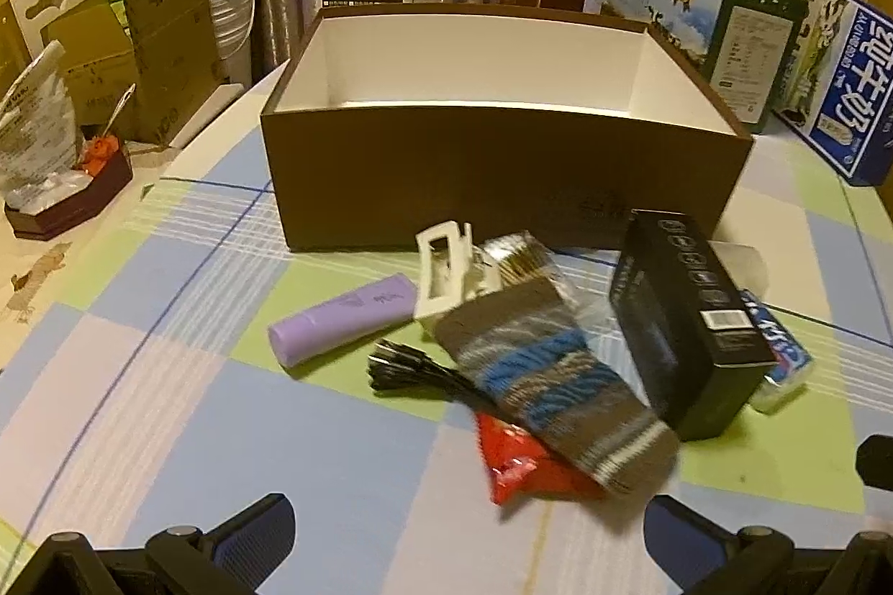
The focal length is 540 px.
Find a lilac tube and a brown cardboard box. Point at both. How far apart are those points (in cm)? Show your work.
Lilac tube: pixel (385, 303), depth ≈ 34.3 cm
Brown cardboard box: pixel (401, 121), depth ≈ 31.7 cm
Difference across the image ≈ 11.6 cm
Depth difference = 34.3 − 31.7 = 2.6 cm
Total distance = √(difference across the image² + depth difference²) = √(11.6² + 2.6²) = 11.9 cm
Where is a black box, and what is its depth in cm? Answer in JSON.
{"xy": [697, 349], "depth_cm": 26.8}
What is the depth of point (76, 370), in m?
0.320
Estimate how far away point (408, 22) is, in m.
0.467
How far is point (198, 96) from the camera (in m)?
1.114
